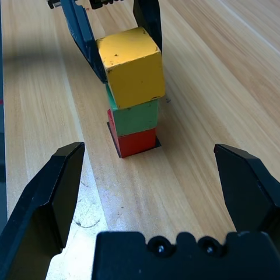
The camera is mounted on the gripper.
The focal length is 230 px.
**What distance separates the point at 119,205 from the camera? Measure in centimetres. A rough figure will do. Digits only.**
22

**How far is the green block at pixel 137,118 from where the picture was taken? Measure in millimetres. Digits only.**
206

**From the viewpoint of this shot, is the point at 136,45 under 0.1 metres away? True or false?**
false

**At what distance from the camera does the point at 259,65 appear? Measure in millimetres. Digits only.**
315

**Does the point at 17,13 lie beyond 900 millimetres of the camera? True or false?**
false

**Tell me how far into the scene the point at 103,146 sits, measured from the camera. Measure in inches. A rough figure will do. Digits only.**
10

